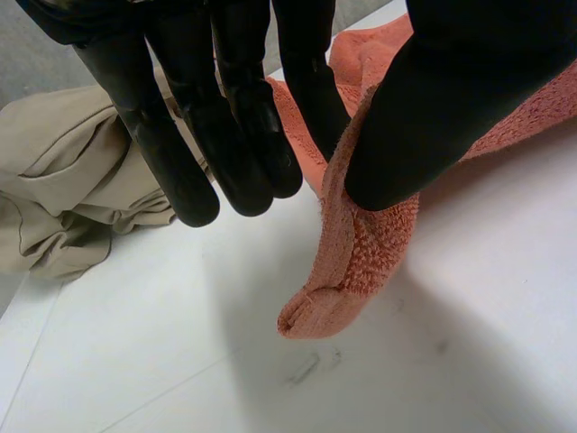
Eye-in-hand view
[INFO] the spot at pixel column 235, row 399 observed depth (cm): 15
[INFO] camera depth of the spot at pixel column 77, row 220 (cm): 32
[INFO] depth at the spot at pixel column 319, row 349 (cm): 15
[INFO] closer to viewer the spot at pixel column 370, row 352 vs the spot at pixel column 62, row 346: spot at pixel column 370, row 352
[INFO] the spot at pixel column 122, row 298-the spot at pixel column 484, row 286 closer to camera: spot at pixel column 484, row 286
